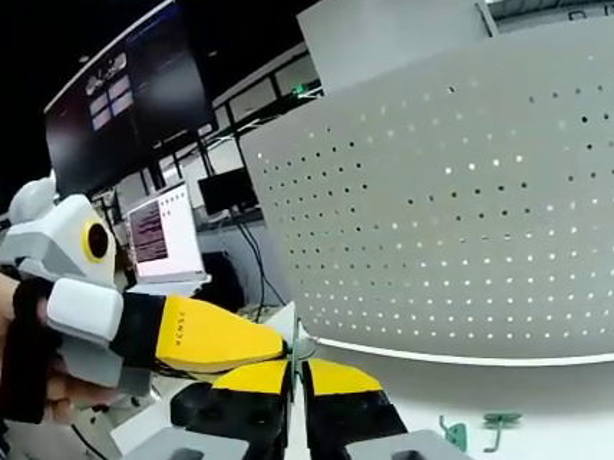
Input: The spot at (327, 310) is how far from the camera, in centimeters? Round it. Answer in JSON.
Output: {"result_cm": 47}
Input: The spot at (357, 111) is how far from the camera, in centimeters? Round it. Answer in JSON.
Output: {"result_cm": 32}
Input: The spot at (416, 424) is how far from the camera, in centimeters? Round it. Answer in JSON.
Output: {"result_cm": 28}
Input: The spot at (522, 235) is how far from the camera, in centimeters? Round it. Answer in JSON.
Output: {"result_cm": 25}
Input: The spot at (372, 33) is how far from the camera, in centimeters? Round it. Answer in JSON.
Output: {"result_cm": 244}
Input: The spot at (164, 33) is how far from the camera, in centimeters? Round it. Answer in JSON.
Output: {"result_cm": 51}
